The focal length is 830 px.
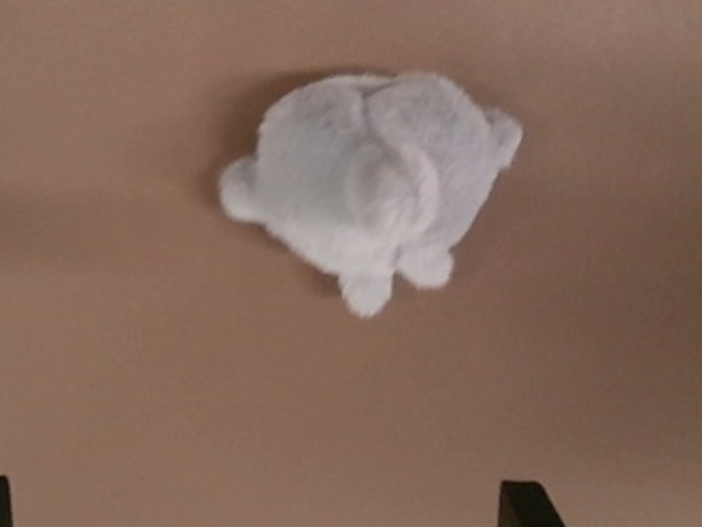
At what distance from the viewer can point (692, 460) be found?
1.500ft

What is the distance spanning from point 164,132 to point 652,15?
215 mm

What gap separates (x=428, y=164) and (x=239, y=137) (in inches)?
3.64

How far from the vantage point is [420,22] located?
33.8 cm

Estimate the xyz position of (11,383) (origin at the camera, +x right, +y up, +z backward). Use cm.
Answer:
(-15.3, -5.4, -36.6)

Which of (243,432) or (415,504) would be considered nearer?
(243,432)

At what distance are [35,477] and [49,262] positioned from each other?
0.362 ft

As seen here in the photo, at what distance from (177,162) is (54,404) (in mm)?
128

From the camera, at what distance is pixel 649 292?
0.411m

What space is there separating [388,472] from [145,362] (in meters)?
0.136

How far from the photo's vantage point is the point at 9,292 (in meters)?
0.349

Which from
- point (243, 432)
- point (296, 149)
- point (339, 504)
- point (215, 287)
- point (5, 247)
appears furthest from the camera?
point (339, 504)

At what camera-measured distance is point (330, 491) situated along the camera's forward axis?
1.383ft

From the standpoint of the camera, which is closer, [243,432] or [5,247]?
[5,247]

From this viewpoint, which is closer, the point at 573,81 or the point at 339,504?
the point at 573,81

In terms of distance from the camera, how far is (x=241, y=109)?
0.337 metres

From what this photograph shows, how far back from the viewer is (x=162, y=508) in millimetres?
407

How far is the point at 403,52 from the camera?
34.2cm

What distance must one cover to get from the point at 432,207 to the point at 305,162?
0.050 m

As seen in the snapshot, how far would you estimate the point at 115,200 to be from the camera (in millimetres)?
343

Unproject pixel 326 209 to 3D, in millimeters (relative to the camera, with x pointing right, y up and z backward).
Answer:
(-10, 21, -310)

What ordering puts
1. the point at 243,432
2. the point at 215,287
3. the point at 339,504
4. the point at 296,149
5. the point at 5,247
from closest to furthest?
the point at 296,149 → the point at 5,247 → the point at 215,287 → the point at 243,432 → the point at 339,504

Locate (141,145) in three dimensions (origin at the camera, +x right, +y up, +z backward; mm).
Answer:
(-87, 49, -336)
